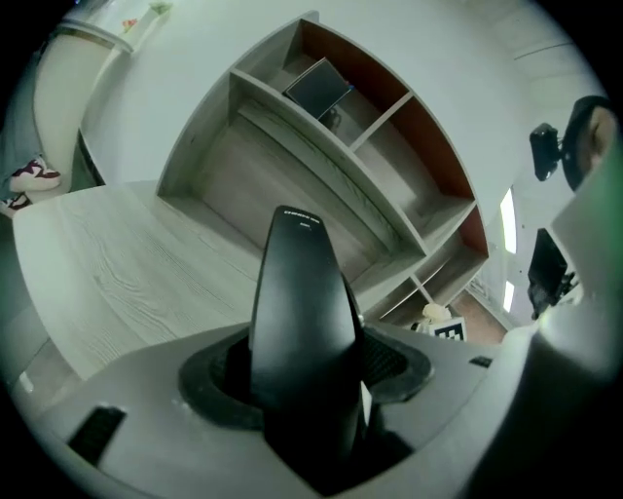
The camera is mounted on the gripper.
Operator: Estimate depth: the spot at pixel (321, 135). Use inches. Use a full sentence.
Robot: From the lens, the spot at pixel (321, 135) is about 9.2 inches away.
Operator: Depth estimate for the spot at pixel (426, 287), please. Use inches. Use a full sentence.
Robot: The camera sees the spot at pixel (426, 287) at a depth of 18.9 inches.
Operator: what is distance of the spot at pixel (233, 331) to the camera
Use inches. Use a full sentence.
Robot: The depth at the spot at pixel (233, 331) is 3.4 inches.
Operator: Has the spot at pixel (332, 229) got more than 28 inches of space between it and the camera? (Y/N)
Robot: N.
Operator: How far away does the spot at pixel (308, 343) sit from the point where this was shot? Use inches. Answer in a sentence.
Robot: The camera's distance to the spot at pixel (308, 343) comes out to 3.2 inches.
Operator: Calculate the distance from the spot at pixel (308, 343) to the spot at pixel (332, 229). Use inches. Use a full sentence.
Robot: A straight line from the spot at pixel (308, 343) to the spot at pixel (332, 229) would be 14.7 inches long.
